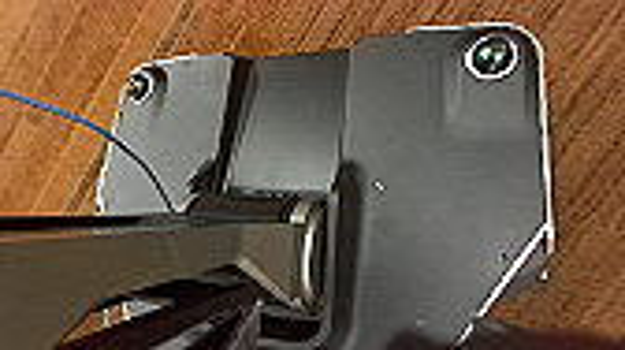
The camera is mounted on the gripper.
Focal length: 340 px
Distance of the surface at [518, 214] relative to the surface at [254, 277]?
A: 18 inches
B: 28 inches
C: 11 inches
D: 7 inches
C
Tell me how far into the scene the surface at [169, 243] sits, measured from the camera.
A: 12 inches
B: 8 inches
B
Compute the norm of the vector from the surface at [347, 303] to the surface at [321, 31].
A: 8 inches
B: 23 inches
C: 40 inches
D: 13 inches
B
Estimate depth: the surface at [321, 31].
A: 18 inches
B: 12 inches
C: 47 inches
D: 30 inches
D
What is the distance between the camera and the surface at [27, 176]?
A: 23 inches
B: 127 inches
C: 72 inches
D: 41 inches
D
